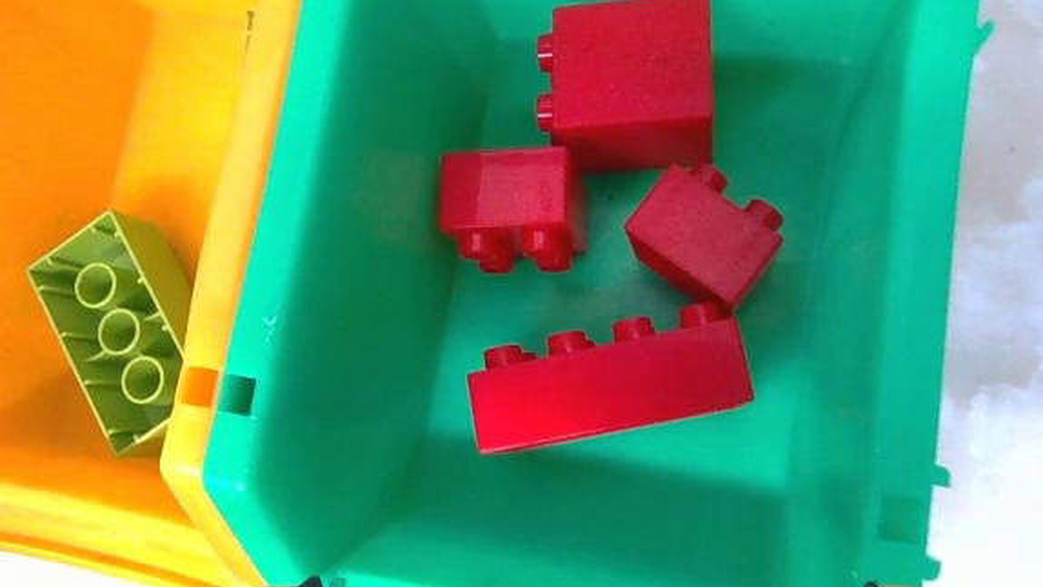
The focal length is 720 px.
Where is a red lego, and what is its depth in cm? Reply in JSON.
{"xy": [627, 62], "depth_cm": 17.0}
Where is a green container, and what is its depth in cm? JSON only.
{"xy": [673, 571], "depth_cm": 18.5}
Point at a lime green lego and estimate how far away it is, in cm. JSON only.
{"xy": [111, 289], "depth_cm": 20.6}
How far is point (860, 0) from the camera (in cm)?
16.2
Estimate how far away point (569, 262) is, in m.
0.190
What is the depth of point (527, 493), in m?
0.193
